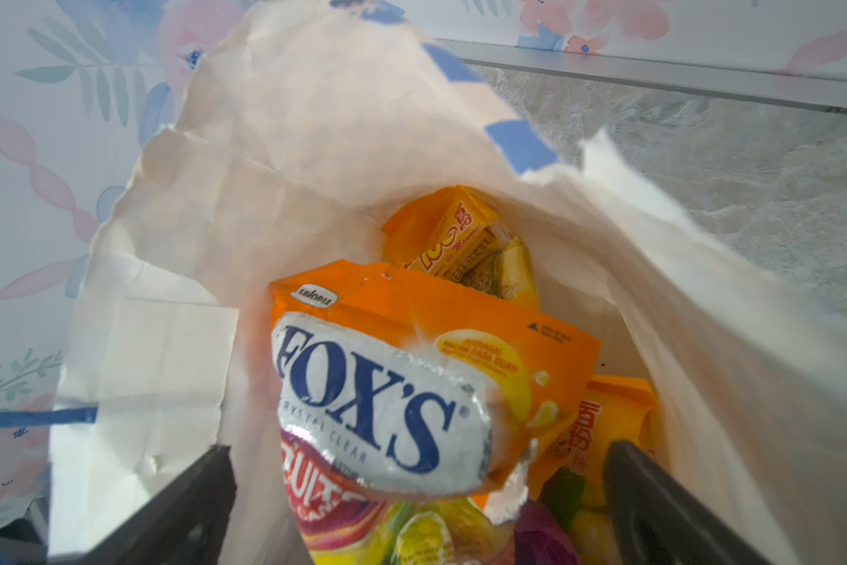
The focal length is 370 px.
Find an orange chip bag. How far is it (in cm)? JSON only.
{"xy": [412, 364], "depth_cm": 10.7}
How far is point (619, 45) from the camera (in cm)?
35.9
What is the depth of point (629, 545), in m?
0.085
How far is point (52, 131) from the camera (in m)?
0.401
